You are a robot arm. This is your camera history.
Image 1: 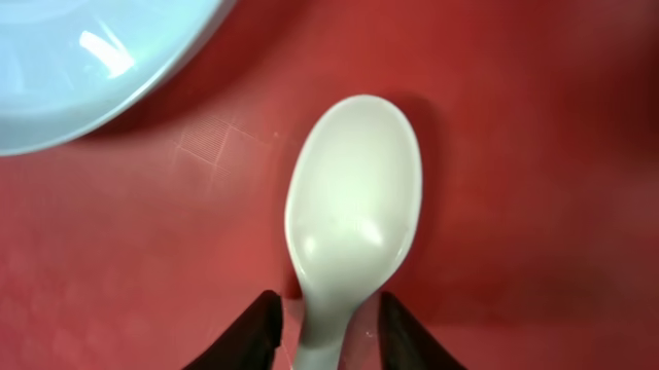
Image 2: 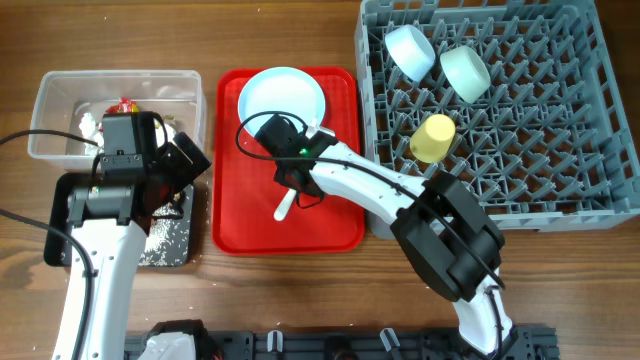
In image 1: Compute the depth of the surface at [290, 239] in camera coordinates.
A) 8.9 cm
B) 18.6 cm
A)

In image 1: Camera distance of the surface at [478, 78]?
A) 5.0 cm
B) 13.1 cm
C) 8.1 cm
C)

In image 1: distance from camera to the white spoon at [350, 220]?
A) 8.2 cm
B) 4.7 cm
A)

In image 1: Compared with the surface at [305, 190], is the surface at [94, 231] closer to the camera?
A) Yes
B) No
B)

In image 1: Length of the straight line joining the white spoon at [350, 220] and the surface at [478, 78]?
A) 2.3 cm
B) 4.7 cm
B)

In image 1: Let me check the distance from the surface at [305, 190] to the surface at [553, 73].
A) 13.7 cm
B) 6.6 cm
B)

